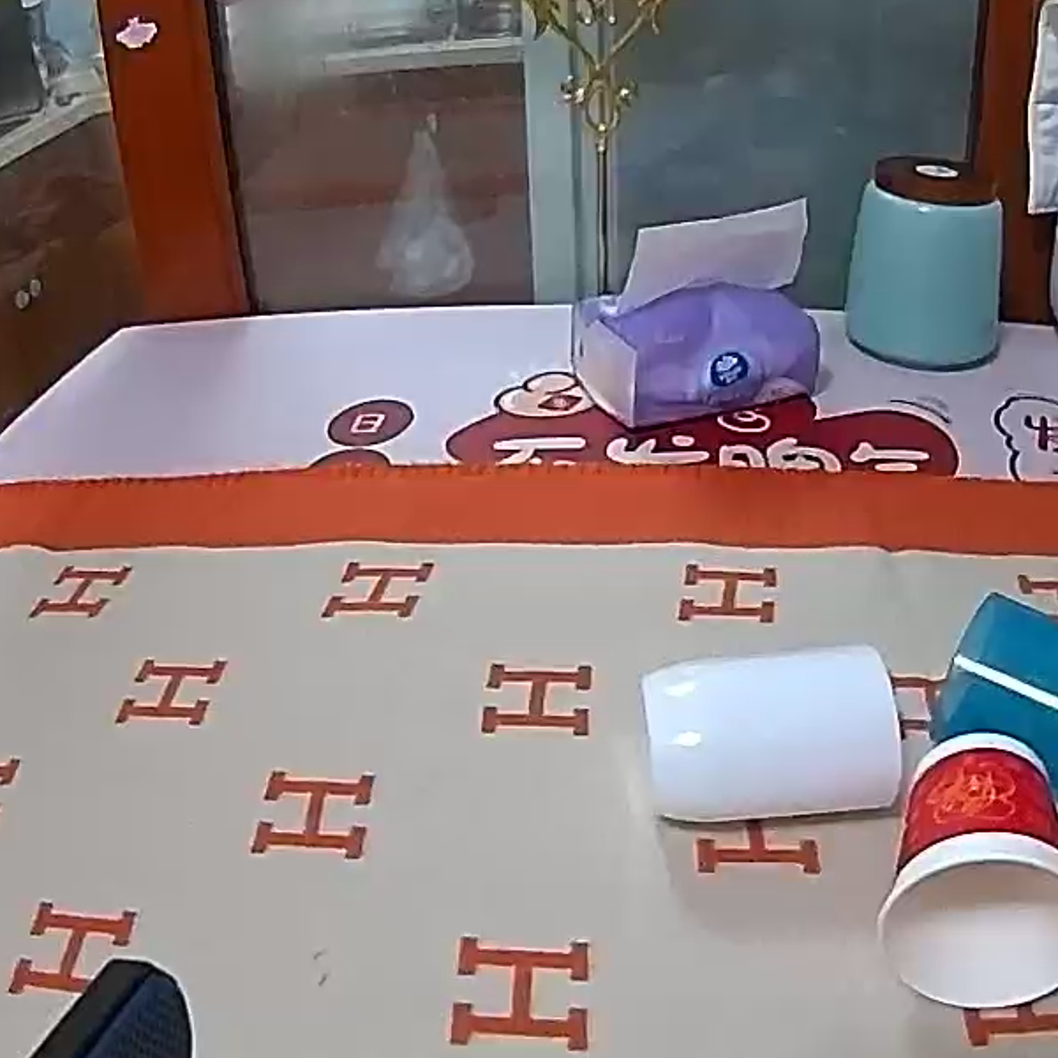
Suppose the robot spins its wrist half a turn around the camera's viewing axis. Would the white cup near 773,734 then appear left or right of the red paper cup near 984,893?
Right

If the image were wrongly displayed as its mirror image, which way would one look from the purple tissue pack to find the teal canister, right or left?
Left

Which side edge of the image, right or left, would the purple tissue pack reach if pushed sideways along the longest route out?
Left

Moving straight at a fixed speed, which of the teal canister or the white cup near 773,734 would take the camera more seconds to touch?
The teal canister

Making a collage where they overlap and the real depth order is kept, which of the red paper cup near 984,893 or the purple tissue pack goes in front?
The red paper cup

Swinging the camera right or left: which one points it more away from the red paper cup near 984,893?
Left

